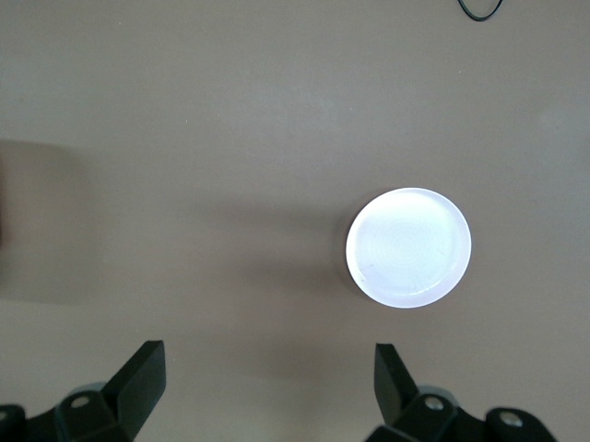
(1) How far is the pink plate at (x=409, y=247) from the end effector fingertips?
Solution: 422 millimeters
